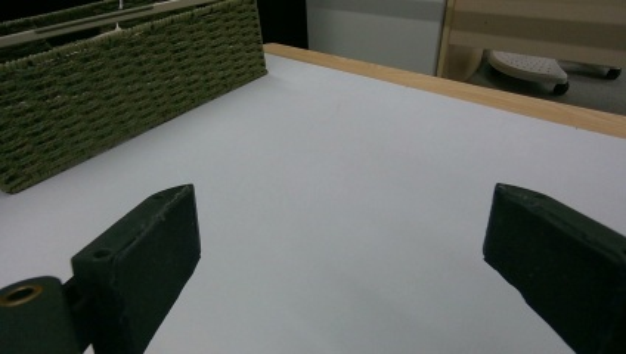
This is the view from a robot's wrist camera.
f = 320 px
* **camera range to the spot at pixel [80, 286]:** 5.9 cm.
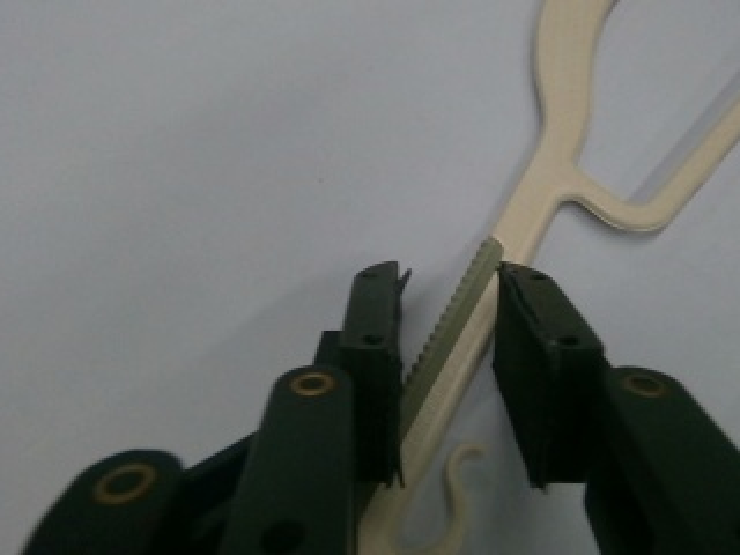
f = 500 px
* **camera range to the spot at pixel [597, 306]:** 11.2 cm.
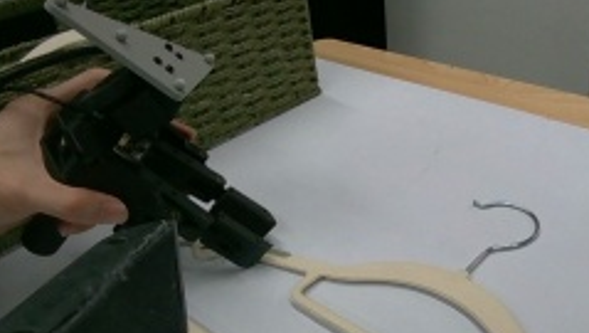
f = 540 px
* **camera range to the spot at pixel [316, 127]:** 50.3 cm.
